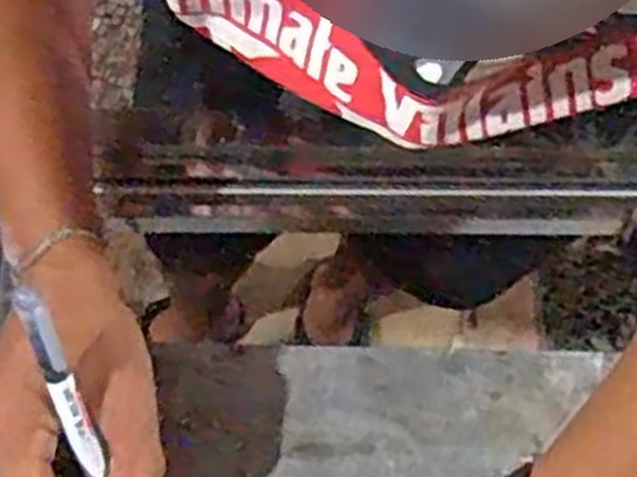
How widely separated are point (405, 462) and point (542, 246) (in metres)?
0.148

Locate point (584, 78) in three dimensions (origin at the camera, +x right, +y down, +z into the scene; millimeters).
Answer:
(113, -68, 408)

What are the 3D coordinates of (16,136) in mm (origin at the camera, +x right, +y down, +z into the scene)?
(-134, -45, 421)

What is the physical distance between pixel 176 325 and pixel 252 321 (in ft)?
0.145

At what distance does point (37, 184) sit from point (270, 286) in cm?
17.2

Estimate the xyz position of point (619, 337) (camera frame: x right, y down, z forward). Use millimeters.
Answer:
(168, 55, 547)

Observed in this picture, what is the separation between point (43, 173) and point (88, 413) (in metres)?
0.109

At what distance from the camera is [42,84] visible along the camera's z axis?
421 mm

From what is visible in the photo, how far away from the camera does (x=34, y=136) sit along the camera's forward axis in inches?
16.67

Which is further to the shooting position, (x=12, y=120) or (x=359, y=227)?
(x=359, y=227)

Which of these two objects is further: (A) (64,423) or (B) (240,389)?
(B) (240,389)

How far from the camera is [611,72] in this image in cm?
40.6

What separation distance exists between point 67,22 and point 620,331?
34.2 centimetres

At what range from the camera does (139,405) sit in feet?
1.444

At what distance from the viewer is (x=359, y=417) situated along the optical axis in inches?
21.31

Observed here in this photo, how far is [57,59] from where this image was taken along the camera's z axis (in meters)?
0.423

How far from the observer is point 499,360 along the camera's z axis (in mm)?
550

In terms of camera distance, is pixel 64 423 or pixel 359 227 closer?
pixel 64 423

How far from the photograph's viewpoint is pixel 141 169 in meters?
0.577

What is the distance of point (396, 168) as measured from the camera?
57.4 cm
